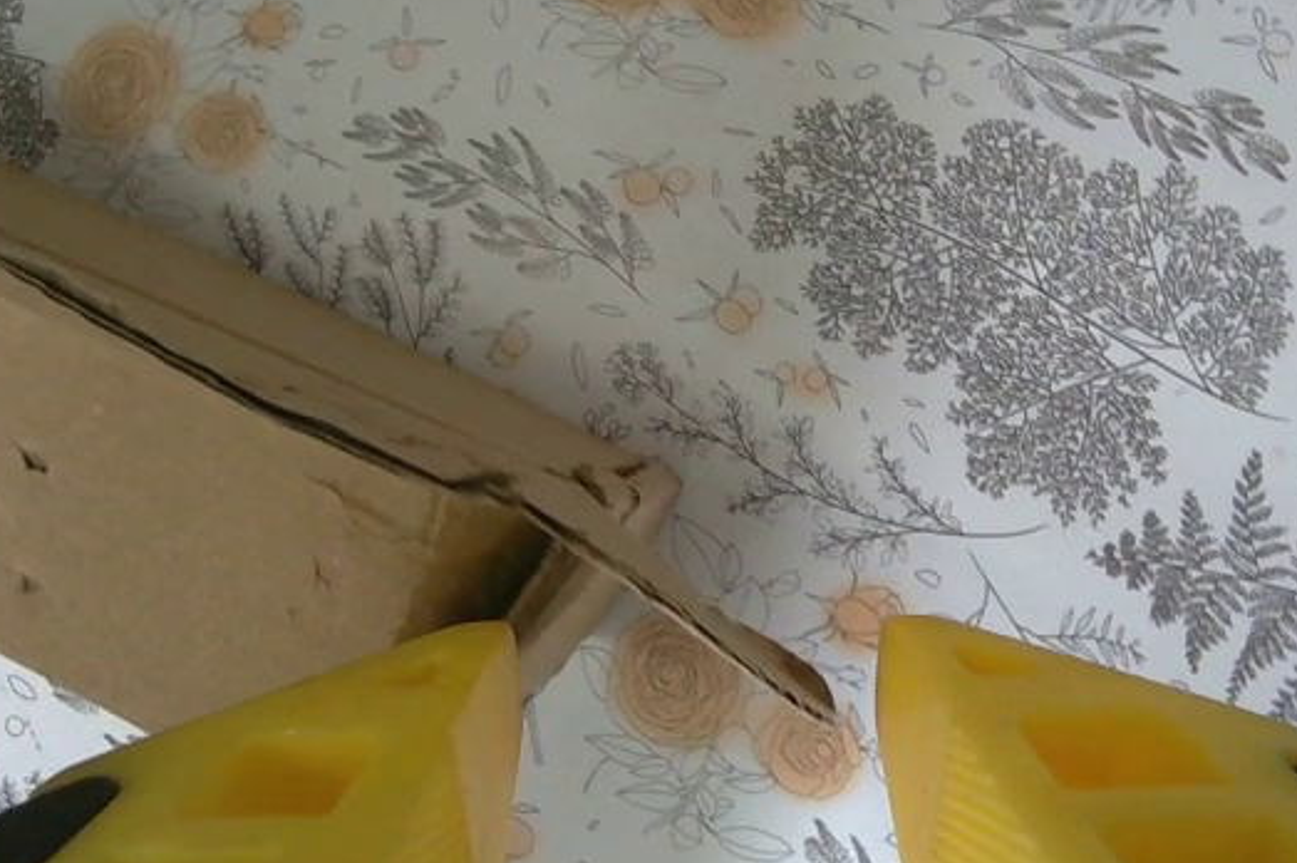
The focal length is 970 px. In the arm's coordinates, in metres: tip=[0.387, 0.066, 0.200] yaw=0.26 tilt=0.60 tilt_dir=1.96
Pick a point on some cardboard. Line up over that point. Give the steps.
Cardboard: at (187, 489)
Going straight down, the gripper lands at: (750, 524)
Gap right in the image ~ -0.064 m
Gap up in the image ~ 0.017 m
Image right, in the arm's axes = (cos(yaw), sin(yaw)) = (cos(0.26), sin(0.26)) = (0.966, 0.257)
Image up, in the arm's axes = (-sin(yaw), cos(yaw)) = (-0.257, 0.966)
Move = gap right * image right + gap up * image up = -0.064 * (0.966, 0.257) + 0.017 * (-0.257, 0.966) = (-0.066, 0.000) m
New position = tip + move = (0.387, 0.066) + (-0.066, 0.000) = (0.321, 0.066) m
Length of the move = sqrt((-0.066)**2 + 0.000**2) = 0.066 m
Already lined up (within 0.02 m)? 0.066 >= 0.02, so no
